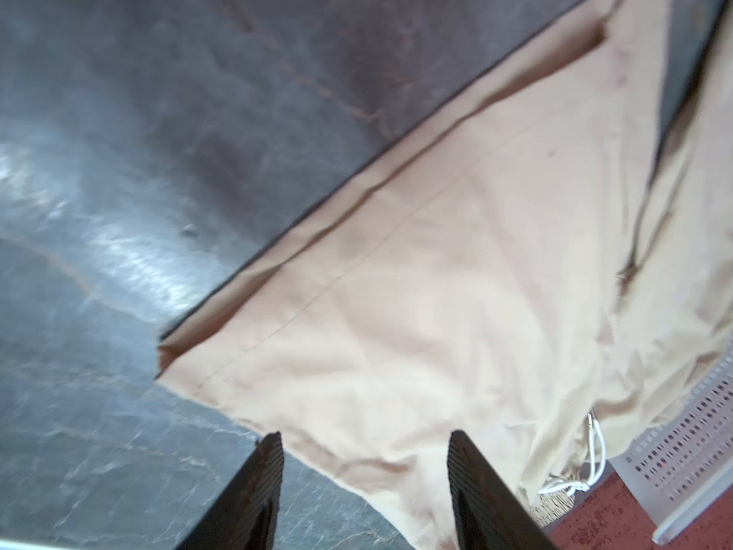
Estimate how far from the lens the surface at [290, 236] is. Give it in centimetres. 13.9cm.
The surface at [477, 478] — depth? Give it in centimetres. 7.4cm.
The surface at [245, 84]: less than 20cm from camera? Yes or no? Yes.
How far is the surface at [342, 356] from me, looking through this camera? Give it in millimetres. 181mm.
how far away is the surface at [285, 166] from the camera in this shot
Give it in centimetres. 12.6cm.
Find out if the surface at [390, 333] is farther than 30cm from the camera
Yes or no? No.
